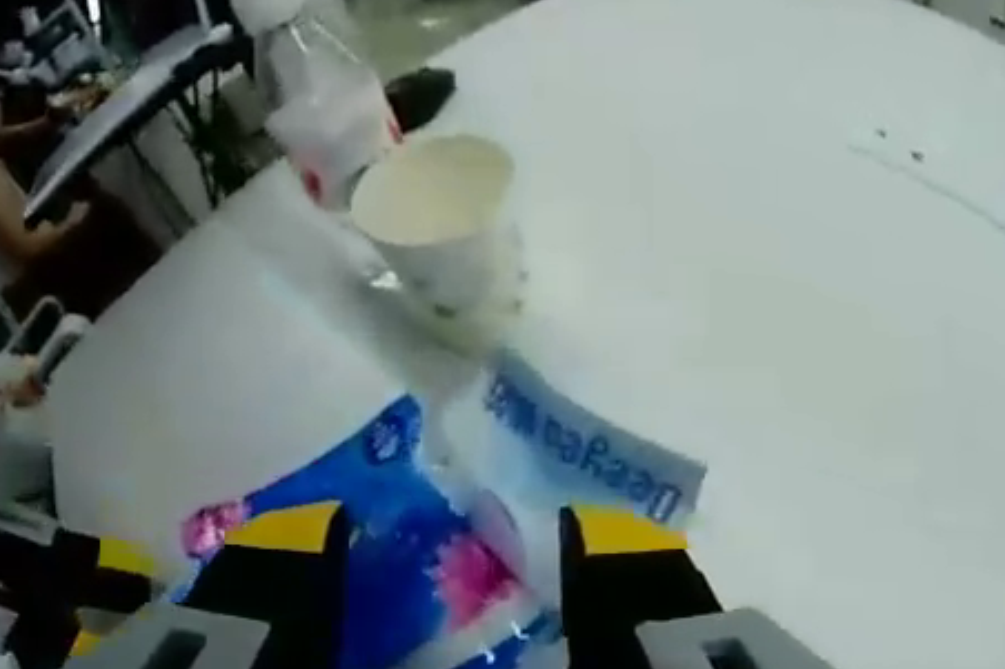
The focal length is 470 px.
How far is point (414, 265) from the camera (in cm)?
17.2
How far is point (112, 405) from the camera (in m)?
0.29
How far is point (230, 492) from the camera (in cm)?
21.0
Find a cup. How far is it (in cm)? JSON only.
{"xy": [428, 203], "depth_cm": 18.1}
